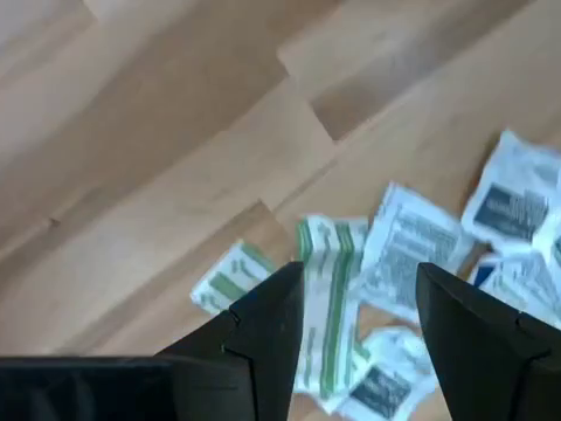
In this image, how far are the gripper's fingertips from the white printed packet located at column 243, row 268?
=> 0.073 metres
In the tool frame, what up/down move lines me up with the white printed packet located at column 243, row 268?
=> down: 0.024 metres
